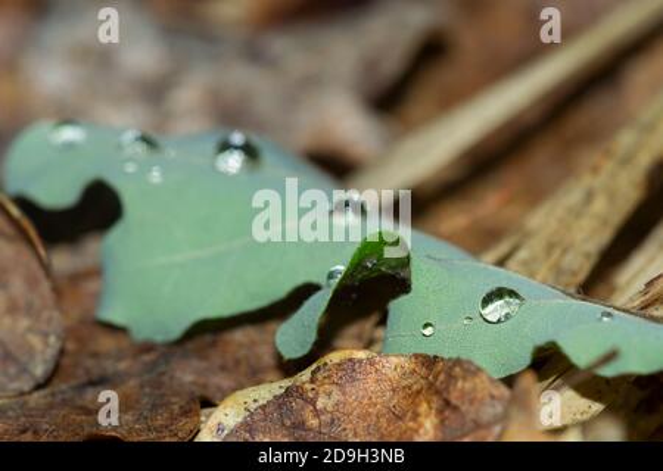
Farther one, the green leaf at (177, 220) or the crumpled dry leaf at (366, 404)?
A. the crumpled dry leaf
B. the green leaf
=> B.
